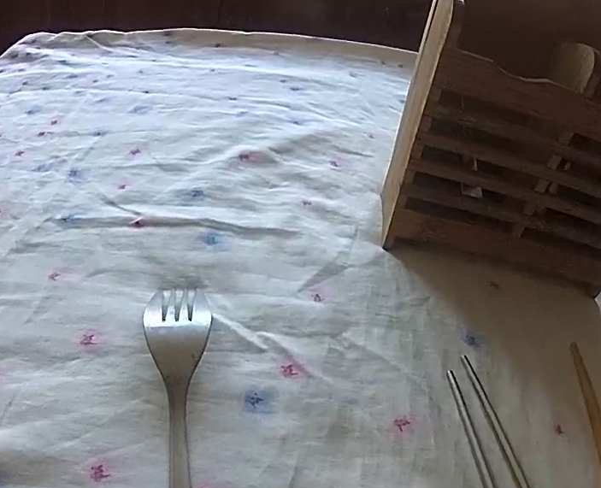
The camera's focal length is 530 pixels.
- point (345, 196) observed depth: 0.317 metres
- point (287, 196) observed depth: 0.306 metres
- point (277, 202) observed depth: 0.299 metres
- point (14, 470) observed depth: 0.158 metres
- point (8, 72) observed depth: 0.423 metres
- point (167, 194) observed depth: 0.292 metres
